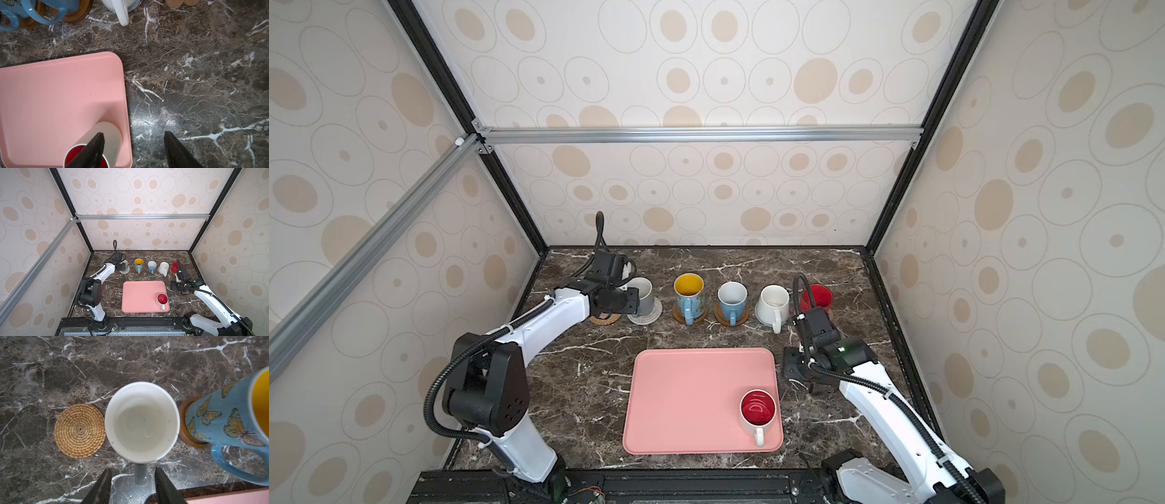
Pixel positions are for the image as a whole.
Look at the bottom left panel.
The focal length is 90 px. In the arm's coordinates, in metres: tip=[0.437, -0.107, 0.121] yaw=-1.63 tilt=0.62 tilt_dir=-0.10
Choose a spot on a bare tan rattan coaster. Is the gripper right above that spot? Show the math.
Bare tan rattan coaster: pixel (79, 430)
Going straight down, the gripper lands at: (130, 454)
Offset right in the picture ≈ -0.108 m
Offset up in the picture ≈ 0.047 m
Picture right, in the arm's axes = (cos(yaw), sin(yaw)) = (cos(-1.63), sin(-1.63)) = (-0.059, -0.998)
Picture up, in the arm's axes = (-sin(yaw), cos(yaw)) = (0.998, -0.059)
Move = offset right × picture right + offset up × picture up = -0.108 × (-0.059, -0.998) + 0.047 × (0.998, -0.059) = (0.053, 0.105) m
New position = tip + move = (0.437, -0.107) + (0.053, 0.105) = (0.490, -0.002) m
Distance to move = √(0.053² + 0.105²) = 0.118 m
Lined up (within 0.02 m)? 0.118 ≥ 0.02, so no
